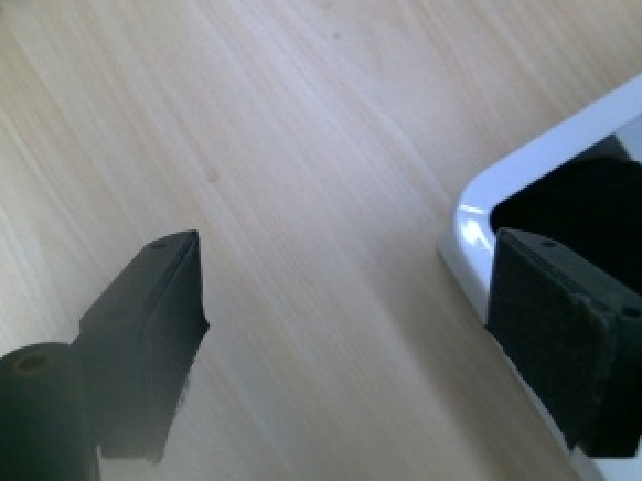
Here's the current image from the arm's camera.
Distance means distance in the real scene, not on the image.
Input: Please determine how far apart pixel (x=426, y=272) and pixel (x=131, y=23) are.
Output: 179 millimetres.
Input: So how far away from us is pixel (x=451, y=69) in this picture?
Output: 213 millimetres.
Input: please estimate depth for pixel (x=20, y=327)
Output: 209 millimetres.
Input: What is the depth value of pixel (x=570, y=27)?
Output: 213 millimetres.
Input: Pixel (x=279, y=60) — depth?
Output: 216 millimetres.
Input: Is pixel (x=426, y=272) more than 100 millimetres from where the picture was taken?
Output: Yes.
